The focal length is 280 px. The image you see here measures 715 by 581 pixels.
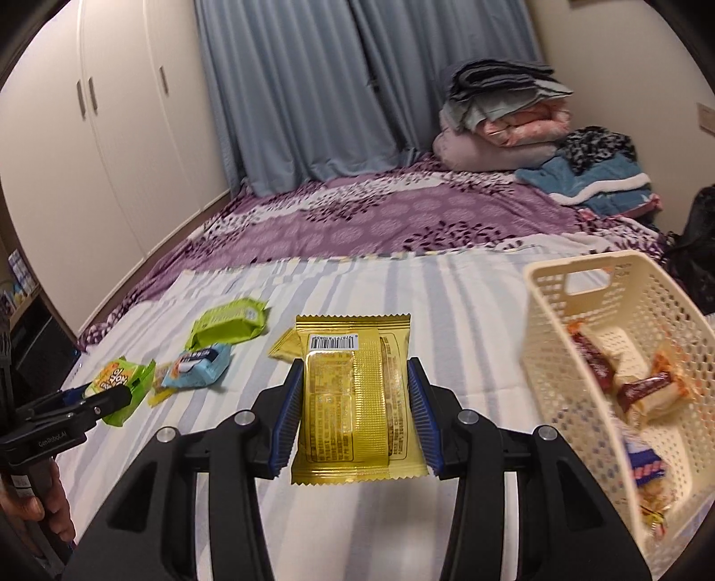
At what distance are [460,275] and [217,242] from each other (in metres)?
0.975

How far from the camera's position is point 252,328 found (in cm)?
39.0

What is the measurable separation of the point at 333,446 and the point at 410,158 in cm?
139.3

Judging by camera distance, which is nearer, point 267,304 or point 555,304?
point 555,304

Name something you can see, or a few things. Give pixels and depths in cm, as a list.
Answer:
- cream perforated basket [542, 322]: 18.4 cm
- yellow foil packet [355, 397]: 10.2 cm

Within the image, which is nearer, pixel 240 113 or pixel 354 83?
pixel 354 83

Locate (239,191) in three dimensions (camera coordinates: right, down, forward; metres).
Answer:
(-0.673, -0.596, 1.403)

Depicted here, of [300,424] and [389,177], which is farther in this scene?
[389,177]

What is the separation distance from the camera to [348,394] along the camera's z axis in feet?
0.338

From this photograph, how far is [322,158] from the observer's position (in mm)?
1335

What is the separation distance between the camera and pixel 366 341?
0.390 ft

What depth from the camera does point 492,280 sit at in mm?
388

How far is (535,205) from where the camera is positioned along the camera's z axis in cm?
71.6

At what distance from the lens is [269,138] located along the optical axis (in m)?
1.235

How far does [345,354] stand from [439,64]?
1.609 m

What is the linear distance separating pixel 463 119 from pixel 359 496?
124.8 cm

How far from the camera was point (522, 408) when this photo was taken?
20.7 centimetres

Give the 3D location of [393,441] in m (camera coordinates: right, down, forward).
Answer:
(0.014, 0.056, 0.093)
